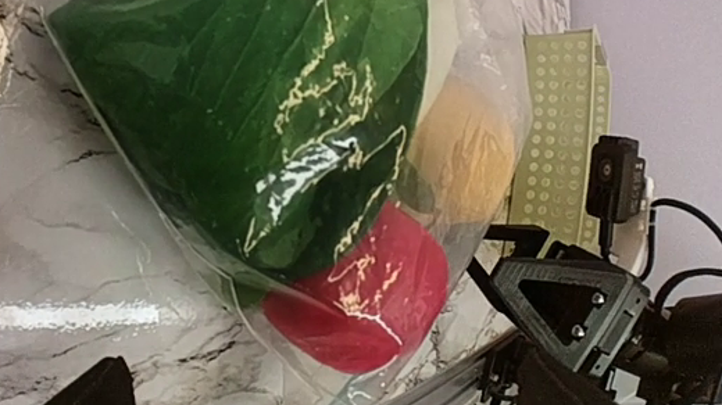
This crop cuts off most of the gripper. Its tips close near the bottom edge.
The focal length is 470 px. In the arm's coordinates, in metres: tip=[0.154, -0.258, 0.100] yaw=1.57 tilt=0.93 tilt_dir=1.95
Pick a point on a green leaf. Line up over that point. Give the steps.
Green leaf: pixel (249, 64)
Spot straight below the gripper: (121, 279)
Offset right in the image ≈ 0.016 m
Offset up in the image ≈ 0.071 m
Image right, in the arm's axes = (cos(yaw), sin(yaw)) = (cos(1.57), sin(1.57)) = (0.001, 1.000)
Image up, in the arm's axes = (-sin(yaw), cos(yaw)) = (-1.000, 0.001)
Move = offset right · image right + offset up · image up = 0.016 · (0.001, 1.000) + 0.071 · (-1.000, 0.001) = (-0.071, 0.016) m
Target = tip + move = (0.154, -0.258) + (-0.071, 0.016) = (0.083, -0.242) m
Length of the move = √((-0.071)² + 0.016²) = 0.073 m
Lined up before the move (within 0.02 m)? 0.073 ≥ 0.02, so no
